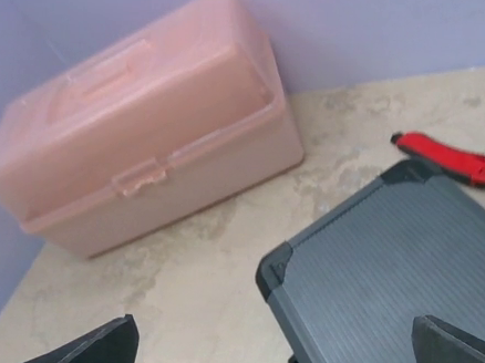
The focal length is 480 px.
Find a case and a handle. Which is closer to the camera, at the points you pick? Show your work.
Case: at (157, 128), depth ≈ 60.2 cm
Handle: at (467, 167), depth ≈ 53.9 cm
Compare the depths: 53.9 < 60.2
Closer to the camera: handle
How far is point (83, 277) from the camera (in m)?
0.75
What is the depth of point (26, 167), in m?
0.61
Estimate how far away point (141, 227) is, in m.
0.72
